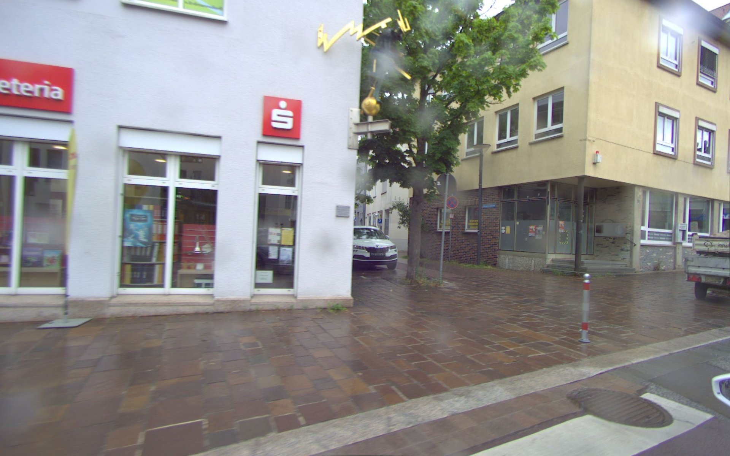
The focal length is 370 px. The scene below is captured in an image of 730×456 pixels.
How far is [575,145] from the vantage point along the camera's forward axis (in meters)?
13.1

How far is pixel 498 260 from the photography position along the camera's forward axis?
16375 mm

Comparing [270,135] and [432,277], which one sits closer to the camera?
[270,135]

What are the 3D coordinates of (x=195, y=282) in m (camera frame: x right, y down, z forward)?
(-3.09, 0.89, 6.74)

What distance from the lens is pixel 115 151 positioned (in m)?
5.98

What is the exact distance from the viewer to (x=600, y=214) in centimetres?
1541

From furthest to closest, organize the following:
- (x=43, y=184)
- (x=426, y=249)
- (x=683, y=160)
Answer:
(x=426, y=249), (x=683, y=160), (x=43, y=184)

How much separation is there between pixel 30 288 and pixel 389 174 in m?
7.78

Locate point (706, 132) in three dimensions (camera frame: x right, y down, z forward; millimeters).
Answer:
(15223, -4268, 16811)

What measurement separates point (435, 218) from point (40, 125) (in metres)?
17.1

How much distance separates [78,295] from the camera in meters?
5.75

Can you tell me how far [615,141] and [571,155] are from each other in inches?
80.6

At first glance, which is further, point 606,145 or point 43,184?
point 606,145

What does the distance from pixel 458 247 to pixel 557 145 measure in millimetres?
6536

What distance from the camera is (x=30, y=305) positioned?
5.57m

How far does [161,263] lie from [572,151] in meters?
13.1

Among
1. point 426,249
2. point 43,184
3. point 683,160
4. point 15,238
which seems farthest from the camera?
point 426,249

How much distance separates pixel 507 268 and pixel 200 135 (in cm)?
1142

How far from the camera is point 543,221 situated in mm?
14471

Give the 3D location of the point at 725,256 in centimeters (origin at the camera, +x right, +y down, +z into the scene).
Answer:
(902, 63, 944)

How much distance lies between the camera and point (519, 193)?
17.3m

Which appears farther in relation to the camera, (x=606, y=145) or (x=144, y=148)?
(x=606, y=145)

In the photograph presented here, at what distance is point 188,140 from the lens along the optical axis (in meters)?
6.24
